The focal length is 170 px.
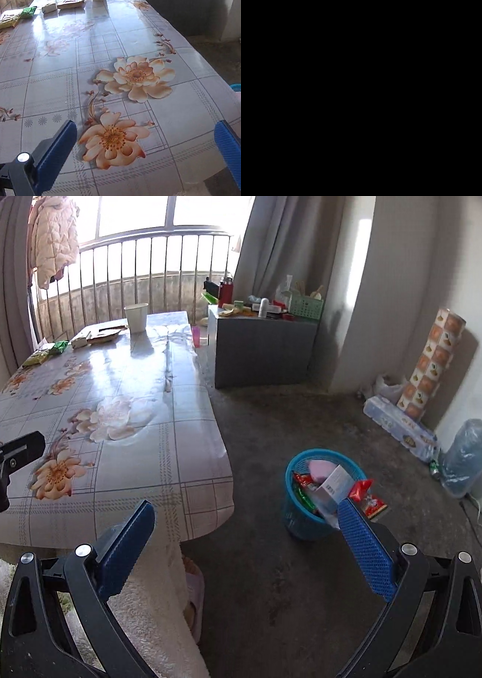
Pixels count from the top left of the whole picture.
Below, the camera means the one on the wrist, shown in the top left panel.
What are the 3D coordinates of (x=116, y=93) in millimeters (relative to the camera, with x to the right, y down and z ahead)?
(-6, -8, 268)

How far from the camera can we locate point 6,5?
156.7 cm

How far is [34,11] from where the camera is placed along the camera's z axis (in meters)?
0.498

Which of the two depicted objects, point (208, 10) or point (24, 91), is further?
point (208, 10)

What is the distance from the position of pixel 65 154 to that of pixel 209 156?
187 millimetres

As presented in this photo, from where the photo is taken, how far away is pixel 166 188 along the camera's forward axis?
0.182 meters

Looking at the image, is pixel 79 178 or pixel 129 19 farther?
pixel 129 19

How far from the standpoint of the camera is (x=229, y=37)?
1188mm

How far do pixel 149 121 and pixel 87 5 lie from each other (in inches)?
18.93

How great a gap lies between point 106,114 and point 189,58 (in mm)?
200

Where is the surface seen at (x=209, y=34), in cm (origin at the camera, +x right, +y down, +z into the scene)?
(76.9, -54.2, 125.8)

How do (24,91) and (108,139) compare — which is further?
(24,91)

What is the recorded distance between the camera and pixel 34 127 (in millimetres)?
230

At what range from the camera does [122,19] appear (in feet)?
1.426

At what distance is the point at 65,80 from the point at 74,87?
0.089ft

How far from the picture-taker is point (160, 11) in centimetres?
100.5

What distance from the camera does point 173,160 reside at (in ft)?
0.643
